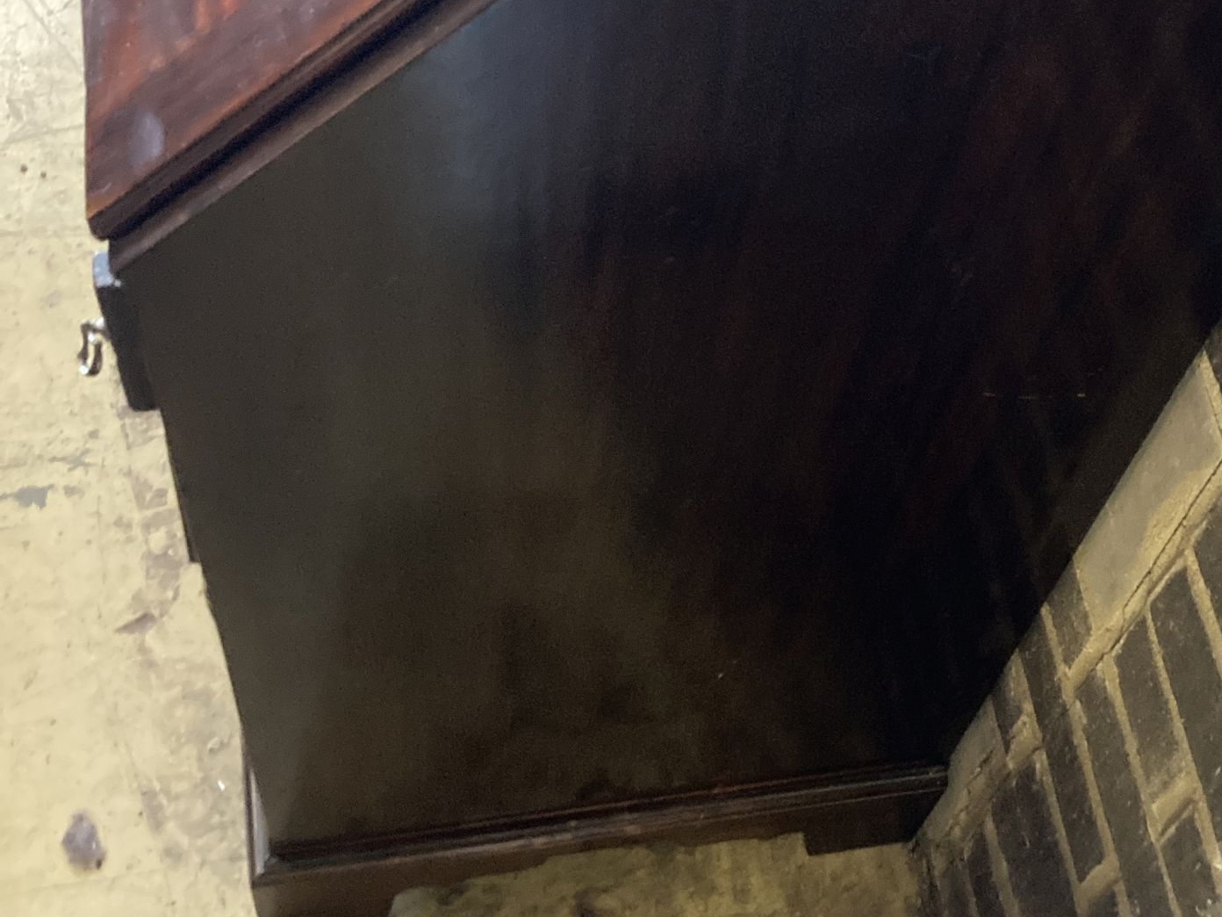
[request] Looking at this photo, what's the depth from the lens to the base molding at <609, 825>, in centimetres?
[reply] About 160.0 cm
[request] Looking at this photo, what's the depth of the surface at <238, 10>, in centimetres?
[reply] About 81.1 cm
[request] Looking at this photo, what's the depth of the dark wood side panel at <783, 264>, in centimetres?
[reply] About 97.7 cm
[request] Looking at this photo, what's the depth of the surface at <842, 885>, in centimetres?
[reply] About 179.6 cm
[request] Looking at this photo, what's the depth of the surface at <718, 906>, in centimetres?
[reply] About 176.0 cm
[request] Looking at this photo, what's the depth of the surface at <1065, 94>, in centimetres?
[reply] About 93.0 cm
